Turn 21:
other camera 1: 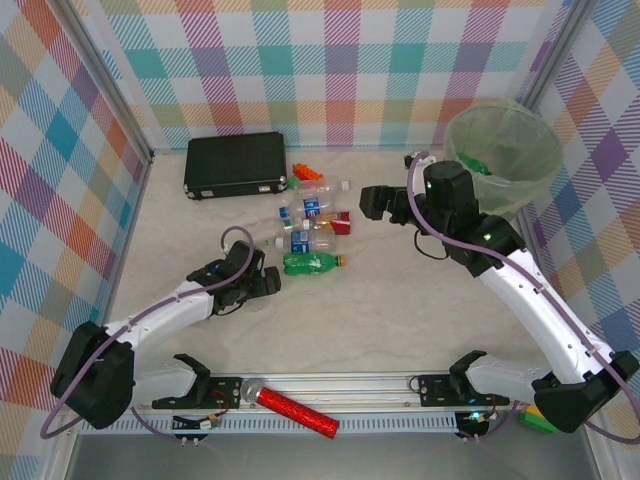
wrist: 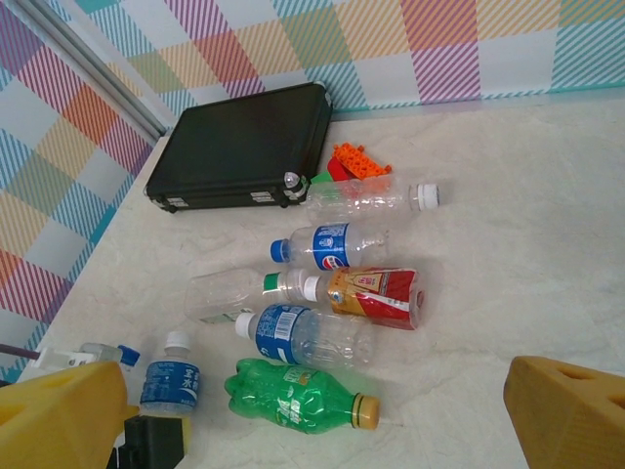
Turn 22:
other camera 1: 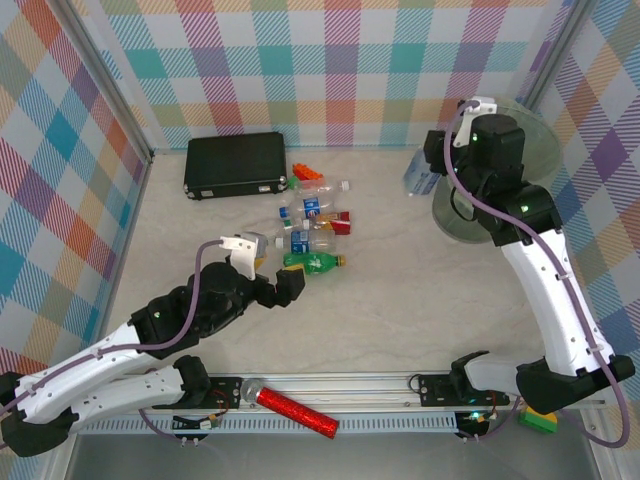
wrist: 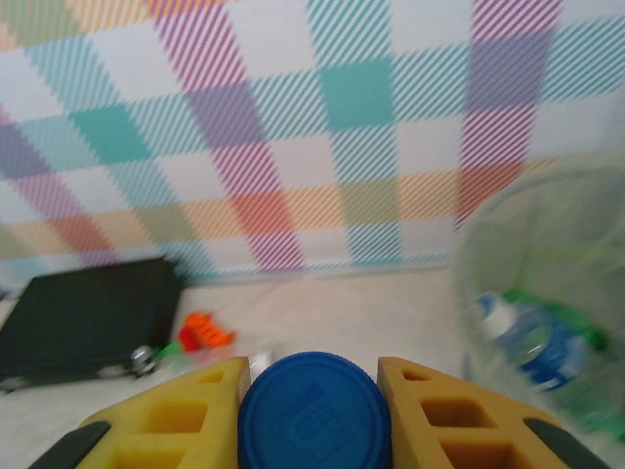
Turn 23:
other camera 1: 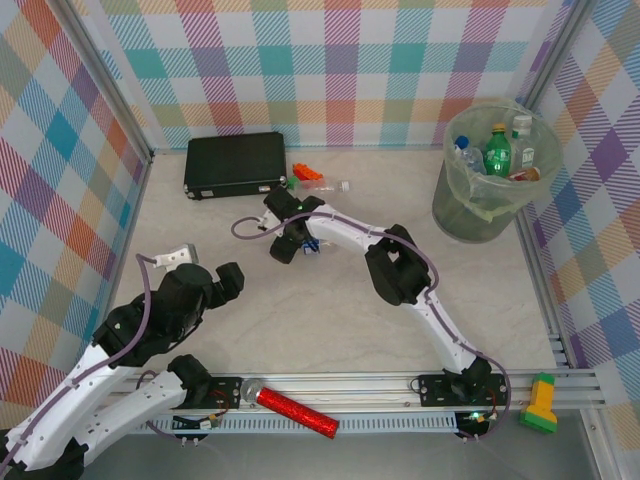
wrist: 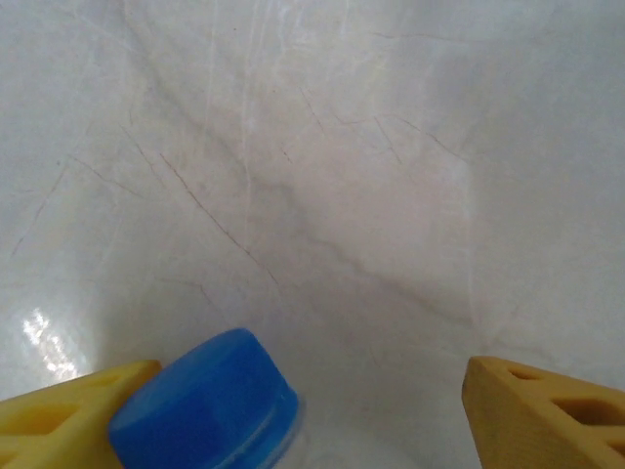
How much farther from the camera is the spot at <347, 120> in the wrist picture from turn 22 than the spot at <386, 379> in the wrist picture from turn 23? 15.9 in
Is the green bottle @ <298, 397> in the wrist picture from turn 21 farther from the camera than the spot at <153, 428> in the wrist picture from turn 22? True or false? True
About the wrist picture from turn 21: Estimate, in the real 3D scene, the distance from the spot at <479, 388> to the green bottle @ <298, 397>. 6.9 in
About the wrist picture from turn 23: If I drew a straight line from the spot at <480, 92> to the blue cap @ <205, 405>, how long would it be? 3.8 in
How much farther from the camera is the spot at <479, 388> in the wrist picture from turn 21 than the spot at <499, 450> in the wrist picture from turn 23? 11.3 in
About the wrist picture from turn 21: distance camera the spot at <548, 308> 14.8 in
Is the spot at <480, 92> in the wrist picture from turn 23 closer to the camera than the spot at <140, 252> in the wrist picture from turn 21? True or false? True
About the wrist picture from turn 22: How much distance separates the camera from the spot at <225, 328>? 25.0 in
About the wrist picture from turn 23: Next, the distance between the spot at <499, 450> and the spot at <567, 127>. 3.2 in
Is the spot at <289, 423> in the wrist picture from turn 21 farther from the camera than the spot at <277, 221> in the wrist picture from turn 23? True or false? True
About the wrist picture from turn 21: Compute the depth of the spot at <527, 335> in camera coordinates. 14.6 in
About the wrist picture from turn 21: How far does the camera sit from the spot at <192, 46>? 25.4 in
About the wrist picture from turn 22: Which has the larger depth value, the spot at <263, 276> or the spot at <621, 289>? The spot at <263, 276>
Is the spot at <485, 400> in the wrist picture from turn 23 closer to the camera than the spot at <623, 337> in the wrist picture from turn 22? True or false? True
